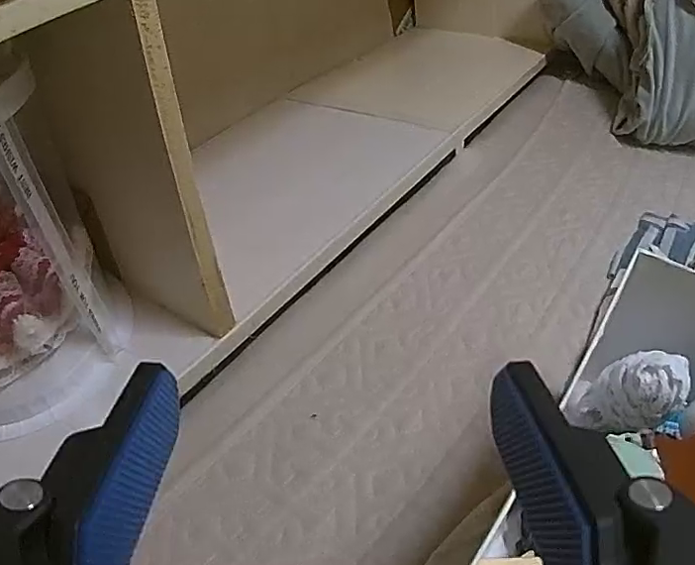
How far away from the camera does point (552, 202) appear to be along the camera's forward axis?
0.569 metres

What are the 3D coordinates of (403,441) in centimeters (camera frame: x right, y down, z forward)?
(3.6, 10.2, 37.9)

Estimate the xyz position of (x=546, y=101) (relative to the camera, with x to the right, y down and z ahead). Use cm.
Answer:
(26.2, -23.2, 74.3)

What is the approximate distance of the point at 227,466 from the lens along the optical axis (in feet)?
1.220

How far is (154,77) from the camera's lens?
0.297 meters

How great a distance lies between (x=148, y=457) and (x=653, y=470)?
0.269 m

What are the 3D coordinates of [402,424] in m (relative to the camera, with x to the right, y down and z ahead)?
(0.036, 0.093, 0.391)

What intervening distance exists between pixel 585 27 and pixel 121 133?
621 millimetres

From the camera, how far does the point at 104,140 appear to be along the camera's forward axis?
0.359 metres

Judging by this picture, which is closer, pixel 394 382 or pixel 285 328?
pixel 394 382

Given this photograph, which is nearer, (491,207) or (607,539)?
(607,539)

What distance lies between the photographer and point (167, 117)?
1.030 feet

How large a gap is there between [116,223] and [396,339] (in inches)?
8.70

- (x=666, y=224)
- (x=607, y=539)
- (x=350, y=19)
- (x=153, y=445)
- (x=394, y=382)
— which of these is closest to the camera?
(x=607, y=539)

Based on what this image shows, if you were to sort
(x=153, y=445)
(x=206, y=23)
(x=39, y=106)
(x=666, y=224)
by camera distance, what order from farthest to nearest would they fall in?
(x=206, y=23) > (x=666, y=224) > (x=39, y=106) > (x=153, y=445)

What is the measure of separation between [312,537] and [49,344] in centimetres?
21.3

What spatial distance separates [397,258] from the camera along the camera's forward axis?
20.43 inches

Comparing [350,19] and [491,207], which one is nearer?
[491,207]

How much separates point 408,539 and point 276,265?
238 millimetres

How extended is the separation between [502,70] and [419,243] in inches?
14.27

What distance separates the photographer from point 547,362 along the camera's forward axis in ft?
1.385

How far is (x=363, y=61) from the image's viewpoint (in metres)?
0.819

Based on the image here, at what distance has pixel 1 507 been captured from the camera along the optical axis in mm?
71
